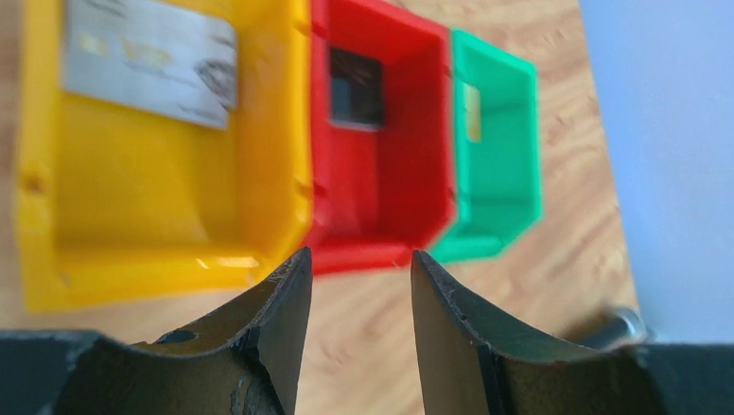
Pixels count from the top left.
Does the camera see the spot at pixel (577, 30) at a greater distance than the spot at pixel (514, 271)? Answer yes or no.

Yes.

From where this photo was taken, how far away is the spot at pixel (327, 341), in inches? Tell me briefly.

That's 12.4 inches.

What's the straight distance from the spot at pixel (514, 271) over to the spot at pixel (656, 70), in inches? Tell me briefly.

Close to 16.2 inches.

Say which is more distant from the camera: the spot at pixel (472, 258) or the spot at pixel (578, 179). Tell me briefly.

The more distant is the spot at pixel (578, 179).

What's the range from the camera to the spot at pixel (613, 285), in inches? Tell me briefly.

Maybe 26.0 inches.

